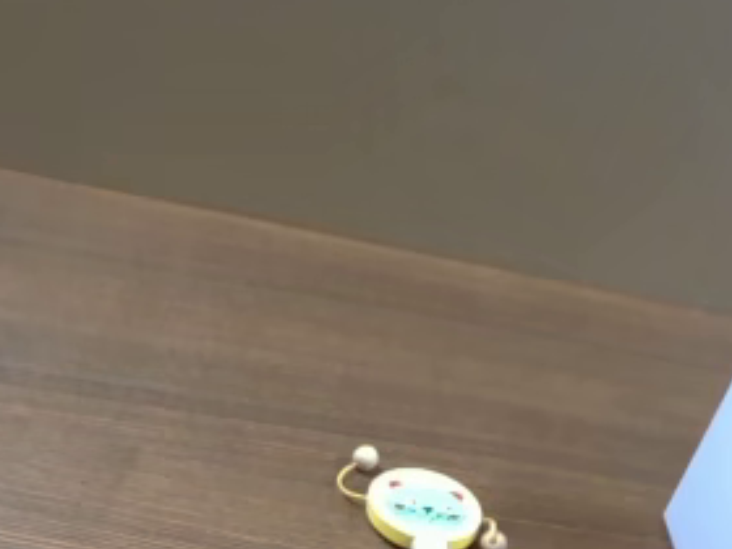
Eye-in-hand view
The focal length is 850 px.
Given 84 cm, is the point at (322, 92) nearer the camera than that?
yes
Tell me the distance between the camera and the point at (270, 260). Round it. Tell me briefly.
Looks like 57 cm.
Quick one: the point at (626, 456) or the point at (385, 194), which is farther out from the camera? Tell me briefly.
Farther: the point at (385, 194)
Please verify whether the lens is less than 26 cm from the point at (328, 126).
no
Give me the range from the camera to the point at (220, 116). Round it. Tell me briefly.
Depth: 59 cm.
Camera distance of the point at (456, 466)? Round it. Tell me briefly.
41 cm from the camera.
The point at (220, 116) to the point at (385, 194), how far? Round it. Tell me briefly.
Estimated: 13 cm.
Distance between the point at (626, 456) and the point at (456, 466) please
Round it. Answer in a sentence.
That's roughly 10 cm.
